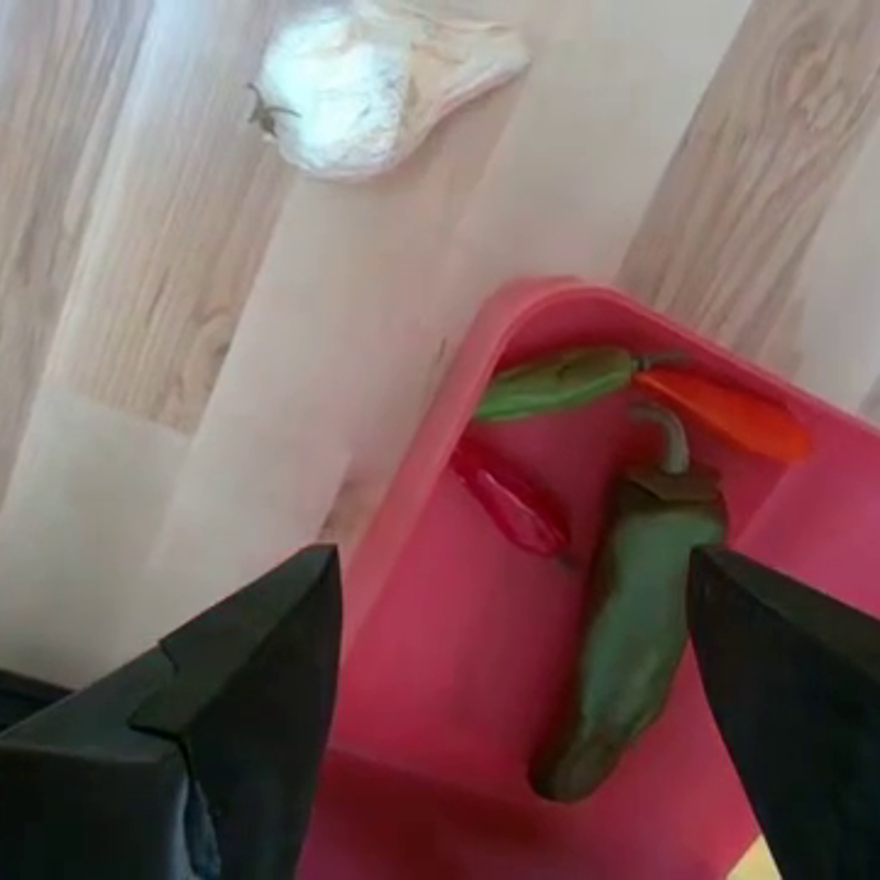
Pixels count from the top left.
With columns numbered from the right edge, is the column shift that would bring the green pepper at (x=666, y=504) to the centre positive or negative? -> Positive.
With a dark bar growing down from the image's top, would the white garlic stay uncovered longer than the green pepper at (x=666, y=504)? -> No.
If the white garlic is tapped gently on its left side as the camera sees it, so it shifts a bit, are the green pepper at (x=666, y=504) and the white garlic further apart or closer together afterwards? -> Closer together.
To slide the white garlic toward the red chili pepper at (x=524, y=512), which way do I push it, right or left, from the camera's view? -> Right.
